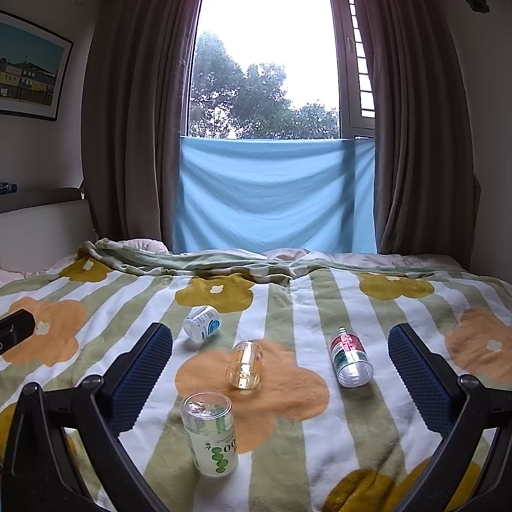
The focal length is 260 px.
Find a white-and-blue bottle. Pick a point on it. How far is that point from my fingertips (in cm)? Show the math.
Where the fingertips would meet: at (278, 324), depth ≈ 12.9 cm
White-and-blue bottle: at (202, 322), depth ≈ 55.0 cm
Forward = object depth − fingertip depth = 55.0 − 12.9 = 42.1 cm
Right of the fingertips ≈ -16.6 cm
Down from the fingertips ≈ 12.1 cm
Straight-line distance = √(forward² + right² + down²) = √(42.1² + (-16.6)² + 12.1²) = 46.8 cm
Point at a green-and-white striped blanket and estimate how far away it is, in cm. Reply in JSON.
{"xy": [361, 448], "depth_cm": 26.8}
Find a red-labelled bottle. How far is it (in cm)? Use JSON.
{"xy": [350, 358], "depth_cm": 41.2}
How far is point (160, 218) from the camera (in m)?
1.223
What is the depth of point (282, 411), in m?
0.362
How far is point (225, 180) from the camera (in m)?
1.317
